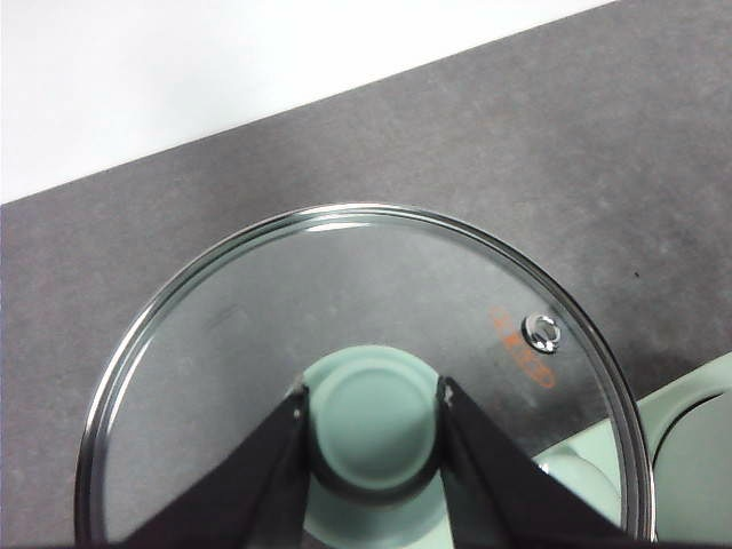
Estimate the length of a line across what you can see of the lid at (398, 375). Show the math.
Physical size ≈ 15.2 cm
Opposite edges: (104, 375), (620, 375)
Size in the image = 620 - 104 = 516 px
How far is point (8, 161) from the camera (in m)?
0.415
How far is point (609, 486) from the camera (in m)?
0.232
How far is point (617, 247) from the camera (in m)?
0.448
